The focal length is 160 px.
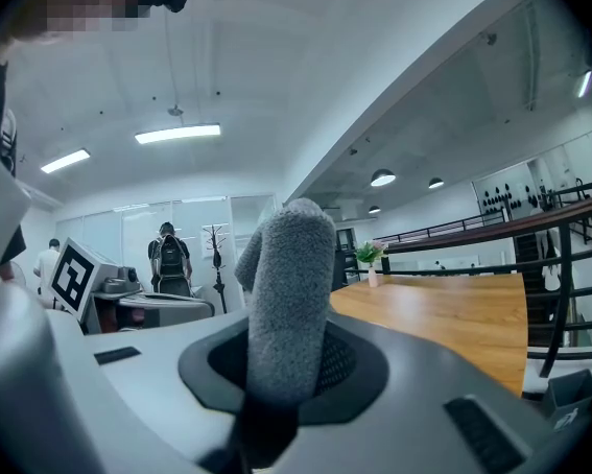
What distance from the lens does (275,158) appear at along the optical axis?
3.38 metres

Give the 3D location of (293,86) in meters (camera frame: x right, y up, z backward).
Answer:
(-0.015, 2.618, -2.072)

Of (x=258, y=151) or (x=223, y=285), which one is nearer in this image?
(x=223, y=285)

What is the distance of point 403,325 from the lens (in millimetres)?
469

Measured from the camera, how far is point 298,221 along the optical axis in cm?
7.1

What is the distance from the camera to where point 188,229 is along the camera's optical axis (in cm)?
260.8

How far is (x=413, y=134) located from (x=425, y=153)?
1.07 m

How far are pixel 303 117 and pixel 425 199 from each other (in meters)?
4.93

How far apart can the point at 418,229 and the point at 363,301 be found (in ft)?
19.13

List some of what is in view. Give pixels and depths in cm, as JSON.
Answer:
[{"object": "cloth", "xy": [290, 279], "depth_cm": 6.3}]

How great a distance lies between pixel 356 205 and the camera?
6000 millimetres

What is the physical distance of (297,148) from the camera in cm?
254.8

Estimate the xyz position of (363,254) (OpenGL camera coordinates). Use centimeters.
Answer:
(44.2, -11.4, -98.3)

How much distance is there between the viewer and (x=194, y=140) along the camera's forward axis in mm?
2507

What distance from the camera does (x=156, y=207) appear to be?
8.039 feet

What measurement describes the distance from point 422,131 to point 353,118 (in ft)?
9.57

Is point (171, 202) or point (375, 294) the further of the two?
point (171, 202)

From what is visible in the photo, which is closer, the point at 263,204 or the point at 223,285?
the point at 223,285
